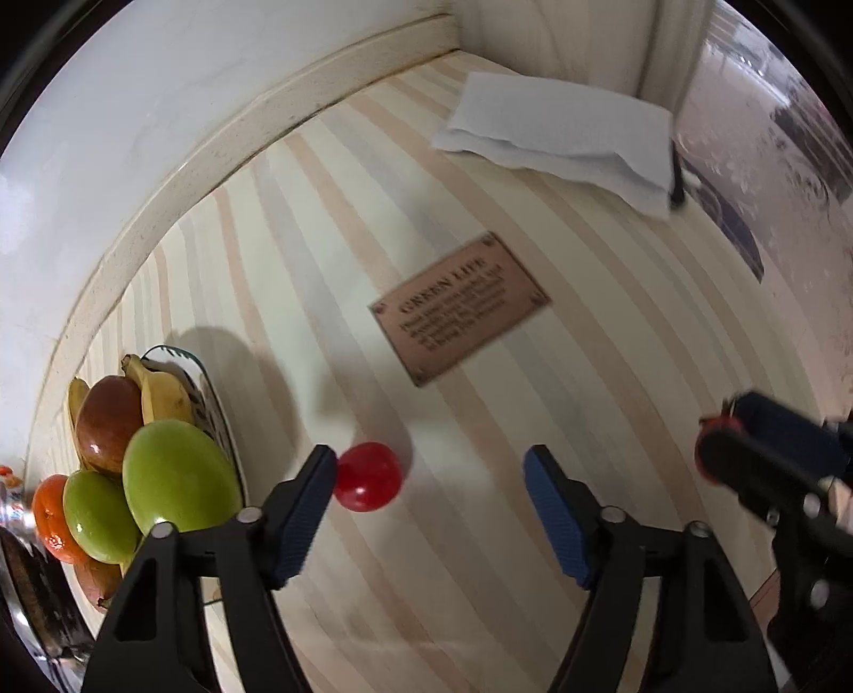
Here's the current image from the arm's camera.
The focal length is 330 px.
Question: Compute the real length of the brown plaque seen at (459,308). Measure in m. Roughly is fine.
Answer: around 0.08 metres

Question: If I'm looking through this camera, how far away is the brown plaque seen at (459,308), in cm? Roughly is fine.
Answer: Estimated at 15 centimetres.

